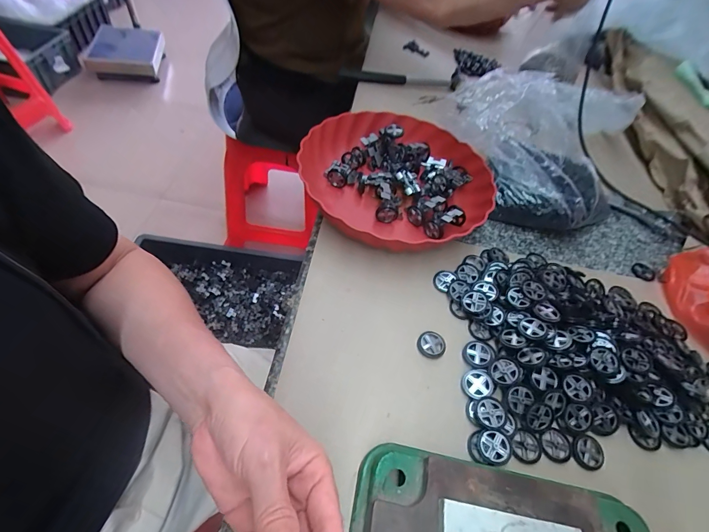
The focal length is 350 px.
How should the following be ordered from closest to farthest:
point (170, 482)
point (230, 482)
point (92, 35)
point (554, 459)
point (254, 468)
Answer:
point (254, 468)
point (230, 482)
point (554, 459)
point (170, 482)
point (92, 35)

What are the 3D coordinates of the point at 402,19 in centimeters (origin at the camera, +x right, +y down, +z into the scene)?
(11.4, -57.6, 81.6)

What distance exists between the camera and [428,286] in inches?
15.54

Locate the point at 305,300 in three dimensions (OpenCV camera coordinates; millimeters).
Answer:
(-51, 36, 361)

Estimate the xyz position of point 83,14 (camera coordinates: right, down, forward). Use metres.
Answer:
(-1.351, -1.257, 1.738)

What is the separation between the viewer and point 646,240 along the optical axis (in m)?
0.502

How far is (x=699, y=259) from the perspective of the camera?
423 millimetres

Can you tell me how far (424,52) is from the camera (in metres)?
0.770

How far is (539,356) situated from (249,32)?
771 mm

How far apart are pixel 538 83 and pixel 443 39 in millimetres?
572

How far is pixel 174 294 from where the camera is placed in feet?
1.040

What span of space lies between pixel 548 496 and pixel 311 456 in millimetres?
174

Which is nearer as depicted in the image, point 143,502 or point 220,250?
point 143,502

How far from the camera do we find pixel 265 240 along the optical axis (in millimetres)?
1164

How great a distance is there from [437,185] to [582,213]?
0.184 meters

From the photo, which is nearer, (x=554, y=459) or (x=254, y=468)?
(x=254, y=468)

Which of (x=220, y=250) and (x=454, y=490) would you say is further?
(x=220, y=250)

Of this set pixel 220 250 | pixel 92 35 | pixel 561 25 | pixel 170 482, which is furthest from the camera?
pixel 92 35

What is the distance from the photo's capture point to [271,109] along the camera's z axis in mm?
793

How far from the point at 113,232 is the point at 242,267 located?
828 millimetres

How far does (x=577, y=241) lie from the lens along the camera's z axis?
48.0cm

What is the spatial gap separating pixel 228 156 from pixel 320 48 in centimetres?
49.7

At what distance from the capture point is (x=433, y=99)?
0.653 meters
